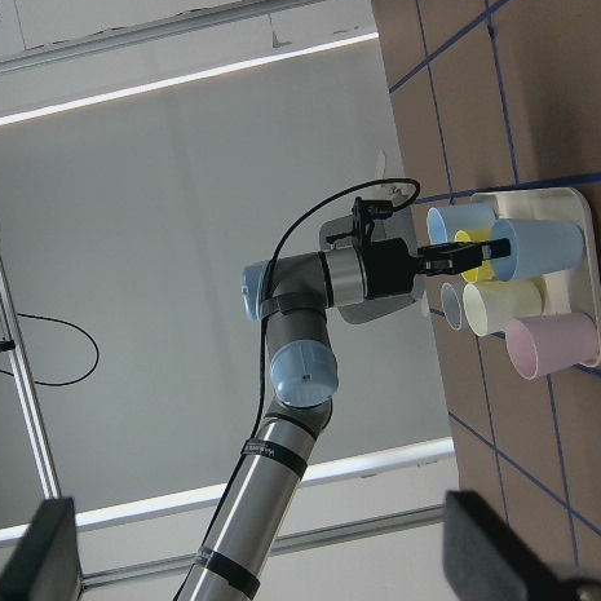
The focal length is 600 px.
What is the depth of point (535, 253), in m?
0.692
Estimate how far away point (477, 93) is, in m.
0.885
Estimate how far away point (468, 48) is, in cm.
88.2
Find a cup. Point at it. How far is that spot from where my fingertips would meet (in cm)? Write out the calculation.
Where the fingertips would meet: pixel (256, 507), depth ≈ 16.0 cm
Cup: pixel (549, 343), depth ≈ 70.5 cm
Ahead = object depth - fingertip depth = 70.5 - 16.0 = 54.5 cm
Right of the fingertips ≈ 38.5 cm
Down from the fingertips ≈ 0.4 cm
Straight-line distance = sqrt(ahead^2 + right^2 + down^2) = sqrt(54.5^2 + 38.5^2 + 0.4^2) = 66.7 cm
